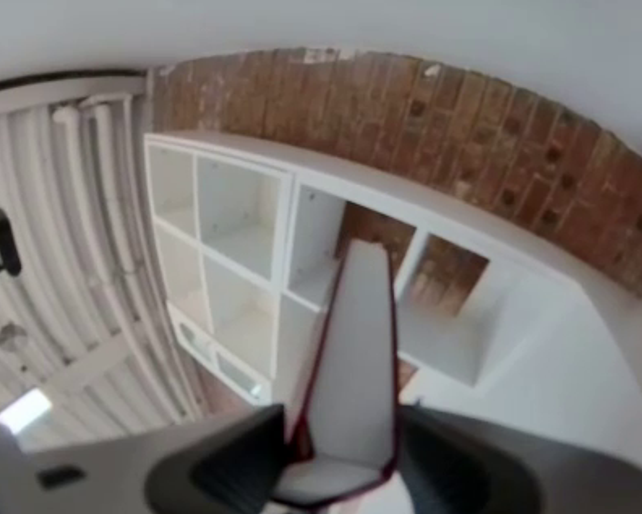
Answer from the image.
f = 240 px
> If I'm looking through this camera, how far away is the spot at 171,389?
About 1968 mm.
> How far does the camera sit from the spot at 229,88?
About 791 mm.
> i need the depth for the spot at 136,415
About 2041 mm.
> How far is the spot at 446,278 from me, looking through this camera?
About 623 mm.
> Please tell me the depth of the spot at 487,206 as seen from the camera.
About 510 mm.
